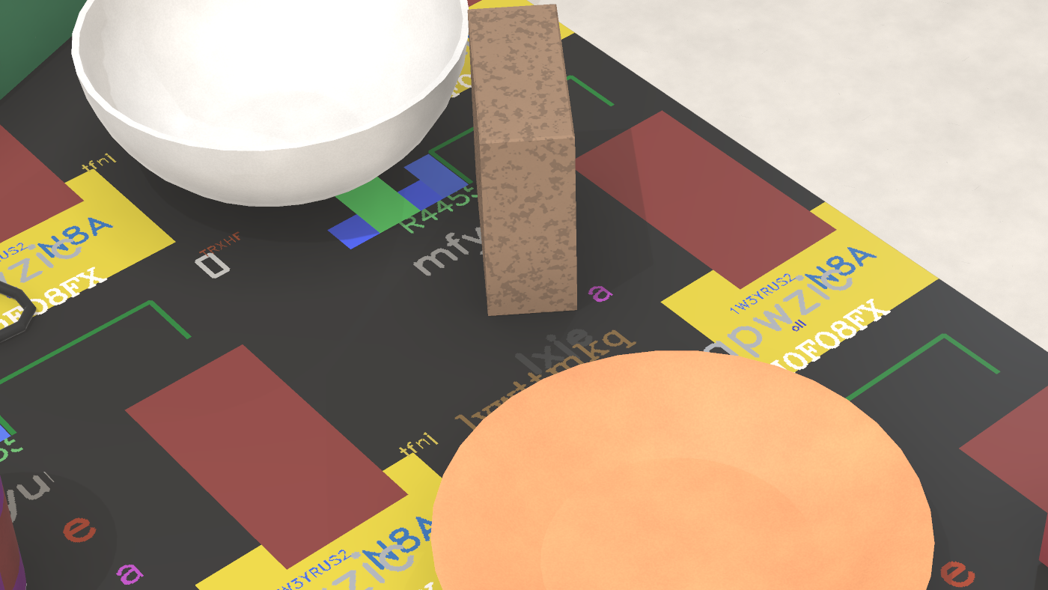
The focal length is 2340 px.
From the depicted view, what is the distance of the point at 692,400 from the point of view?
86.1 cm

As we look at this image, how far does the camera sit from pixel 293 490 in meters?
0.851

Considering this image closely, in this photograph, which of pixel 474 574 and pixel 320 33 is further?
pixel 320 33

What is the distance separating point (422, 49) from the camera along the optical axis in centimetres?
100.1

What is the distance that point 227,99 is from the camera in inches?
39.97

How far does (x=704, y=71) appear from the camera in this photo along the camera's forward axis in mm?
2551

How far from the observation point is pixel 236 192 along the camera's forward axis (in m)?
0.923

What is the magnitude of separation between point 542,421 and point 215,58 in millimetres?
268

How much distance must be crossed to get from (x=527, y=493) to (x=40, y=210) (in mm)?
267

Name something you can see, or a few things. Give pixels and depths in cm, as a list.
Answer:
- bowl (269, 88): 102.1 cm

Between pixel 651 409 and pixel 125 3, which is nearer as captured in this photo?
pixel 651 409

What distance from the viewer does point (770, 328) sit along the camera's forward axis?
90.8cm

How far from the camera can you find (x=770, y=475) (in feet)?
2.768

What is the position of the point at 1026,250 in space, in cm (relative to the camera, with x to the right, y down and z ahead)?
(49.9, -4.4, 232.2)

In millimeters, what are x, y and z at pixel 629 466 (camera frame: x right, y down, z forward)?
(38, 62, 850)

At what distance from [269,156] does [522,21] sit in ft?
0.366

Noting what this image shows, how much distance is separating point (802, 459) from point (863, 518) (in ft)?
0.119

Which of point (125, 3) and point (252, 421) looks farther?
point (125, 3)
